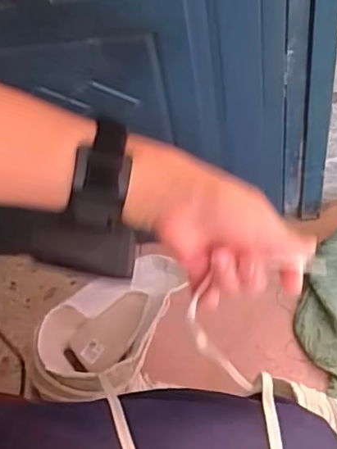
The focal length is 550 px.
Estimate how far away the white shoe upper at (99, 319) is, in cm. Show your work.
Opposite edges: (30, 385), (174, 385)
True span ≈ 18.8 cm
Span in pixels = 174 - 30 = 144 px
Distance from the camera = focal length × true span / span in pixels = 550 × 18.8 / 144 = 71.8 cm
